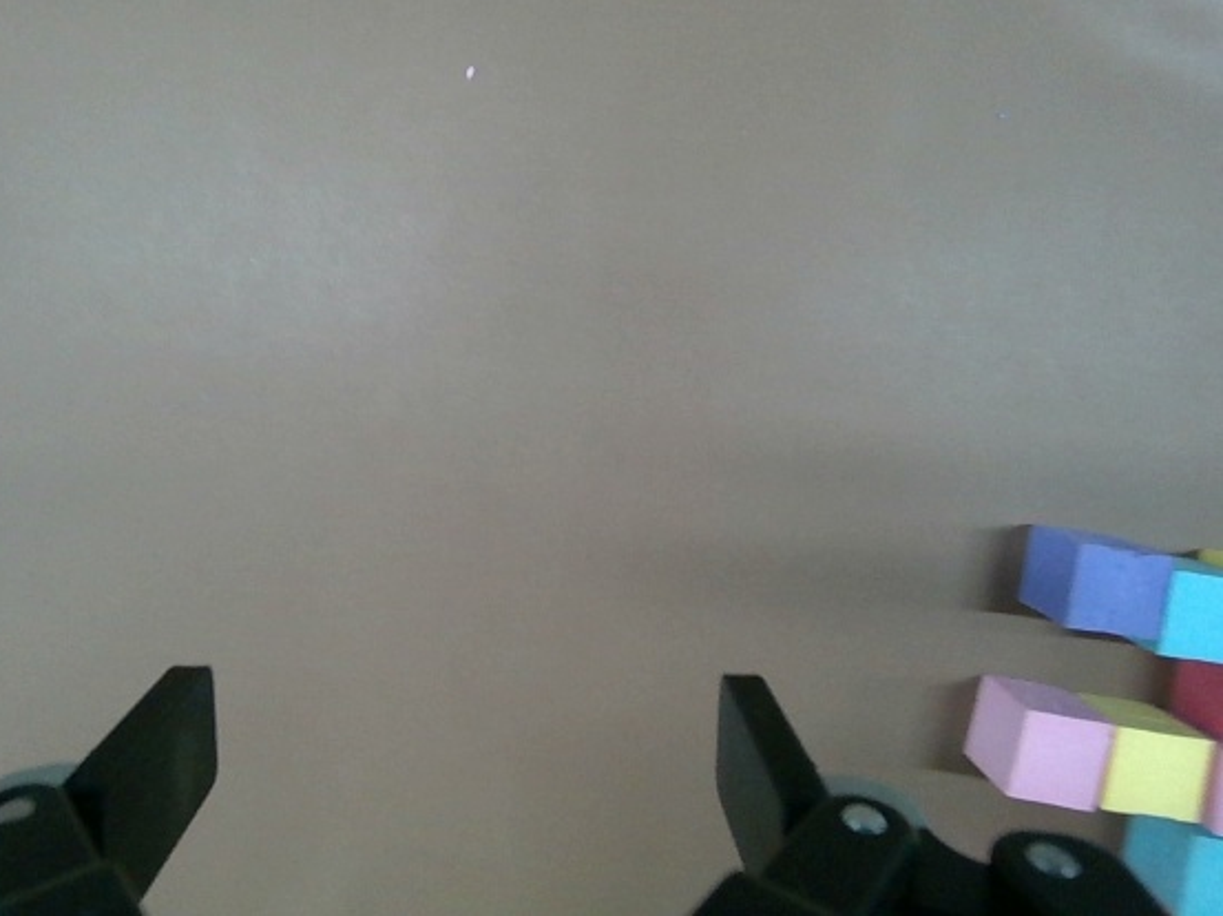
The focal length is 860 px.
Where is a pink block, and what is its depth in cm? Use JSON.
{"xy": [1038, 740], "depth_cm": 57.7}
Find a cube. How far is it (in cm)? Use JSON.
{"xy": [1093, 583], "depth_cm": 56.9}
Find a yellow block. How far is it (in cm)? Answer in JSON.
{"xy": [1162, 760], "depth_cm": 57.7}
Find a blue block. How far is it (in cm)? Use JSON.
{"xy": [1175, 859], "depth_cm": 59.4}
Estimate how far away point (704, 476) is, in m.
0.629
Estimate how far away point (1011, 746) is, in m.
0.586
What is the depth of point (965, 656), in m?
0.634
